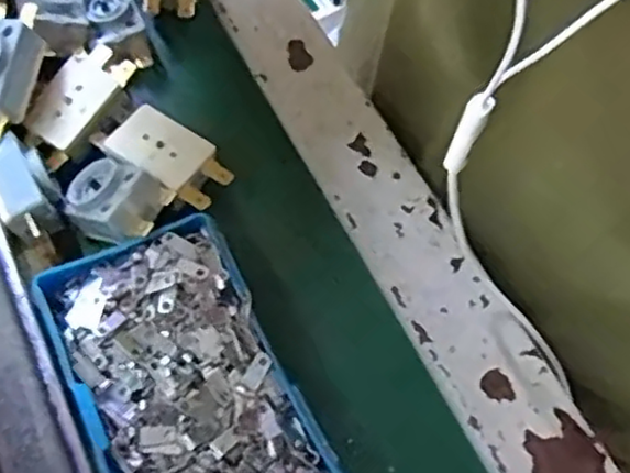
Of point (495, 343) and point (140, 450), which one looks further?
point (495, 343)

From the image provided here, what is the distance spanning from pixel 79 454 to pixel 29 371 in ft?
0.11

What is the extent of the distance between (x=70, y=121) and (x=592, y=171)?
7.84 inches

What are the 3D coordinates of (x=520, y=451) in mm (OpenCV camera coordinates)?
(71, 76, 275)

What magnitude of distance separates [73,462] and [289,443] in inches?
2.84

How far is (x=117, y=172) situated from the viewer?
0.28 meters

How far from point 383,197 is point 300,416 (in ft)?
0.34

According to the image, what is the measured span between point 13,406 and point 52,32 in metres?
0.16

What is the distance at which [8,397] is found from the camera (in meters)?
0.24

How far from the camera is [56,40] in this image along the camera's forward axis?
31.0cm

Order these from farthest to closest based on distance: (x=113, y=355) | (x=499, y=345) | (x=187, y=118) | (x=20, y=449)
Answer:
(x=187, y=118)
(x=499, y=345)
(x=113, y=355)
(x=20, y=449)

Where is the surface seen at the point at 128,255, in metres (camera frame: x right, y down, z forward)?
(-0.070, 0.007, 0.274)

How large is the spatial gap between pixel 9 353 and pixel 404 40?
0.20 meters

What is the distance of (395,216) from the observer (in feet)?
1.03

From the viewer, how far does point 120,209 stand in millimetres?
275

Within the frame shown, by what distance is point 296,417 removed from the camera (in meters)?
0.26

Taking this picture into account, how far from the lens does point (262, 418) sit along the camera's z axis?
25.7cm

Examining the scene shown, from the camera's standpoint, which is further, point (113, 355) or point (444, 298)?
point (444, 298)

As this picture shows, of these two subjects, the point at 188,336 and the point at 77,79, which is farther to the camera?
the point at 77,79

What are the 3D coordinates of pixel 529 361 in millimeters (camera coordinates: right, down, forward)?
(78, 46, 290)

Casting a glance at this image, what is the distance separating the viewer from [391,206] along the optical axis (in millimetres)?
315

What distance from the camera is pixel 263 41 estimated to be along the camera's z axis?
1.138ft

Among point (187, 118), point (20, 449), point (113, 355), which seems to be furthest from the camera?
point (187, 118)
